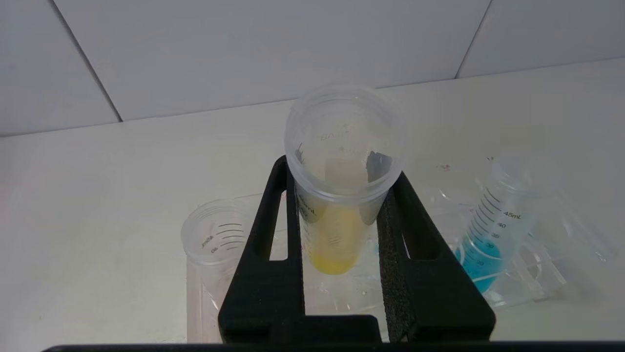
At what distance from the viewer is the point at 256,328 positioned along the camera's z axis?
6.5cm

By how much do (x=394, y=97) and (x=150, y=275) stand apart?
313 millimetres

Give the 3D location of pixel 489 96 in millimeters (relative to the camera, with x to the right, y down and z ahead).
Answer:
(222, -95, 386)

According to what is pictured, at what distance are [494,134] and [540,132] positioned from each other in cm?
5.5

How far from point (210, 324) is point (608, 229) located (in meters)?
0.35

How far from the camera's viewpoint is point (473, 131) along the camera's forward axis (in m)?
0.35

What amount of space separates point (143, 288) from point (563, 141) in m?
0.44

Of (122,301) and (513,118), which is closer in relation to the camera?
(122,301)

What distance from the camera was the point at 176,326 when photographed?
8.70 inches

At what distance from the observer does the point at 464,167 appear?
0.32 m

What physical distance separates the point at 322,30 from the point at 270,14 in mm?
55

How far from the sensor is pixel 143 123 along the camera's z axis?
33.8 cm

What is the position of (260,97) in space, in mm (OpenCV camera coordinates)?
(-56, -87, 359)

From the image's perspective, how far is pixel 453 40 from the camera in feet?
1.19

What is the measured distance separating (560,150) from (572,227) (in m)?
0.10

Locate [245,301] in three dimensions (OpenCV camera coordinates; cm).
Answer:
(-1.4, 2.8, 6.9)

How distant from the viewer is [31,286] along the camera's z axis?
233 millimetres

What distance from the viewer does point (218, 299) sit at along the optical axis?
23.2 centimetres

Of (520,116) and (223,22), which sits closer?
(223,22)

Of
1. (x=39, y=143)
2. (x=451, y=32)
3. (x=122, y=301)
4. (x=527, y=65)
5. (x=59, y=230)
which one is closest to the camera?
(x=122, y=301)

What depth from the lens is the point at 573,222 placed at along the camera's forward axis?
0.926 feet

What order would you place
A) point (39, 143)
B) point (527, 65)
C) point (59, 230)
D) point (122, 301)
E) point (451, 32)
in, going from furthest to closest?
point (527, 65) > point (451, 32) > point (39, 143) > point (59, 230) > point (122, 301)

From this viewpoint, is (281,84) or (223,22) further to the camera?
(281,84)
